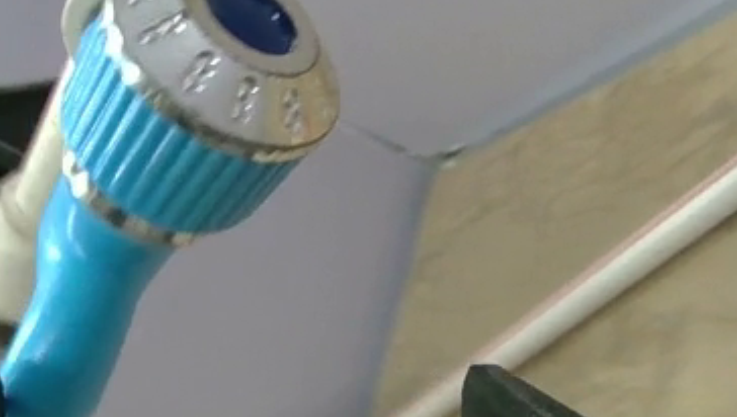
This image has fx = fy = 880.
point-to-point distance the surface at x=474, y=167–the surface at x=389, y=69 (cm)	12.6
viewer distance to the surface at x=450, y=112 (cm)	91.4
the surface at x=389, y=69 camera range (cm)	87.2
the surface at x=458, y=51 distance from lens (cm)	82.4
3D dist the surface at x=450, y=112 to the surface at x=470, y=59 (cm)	9.5
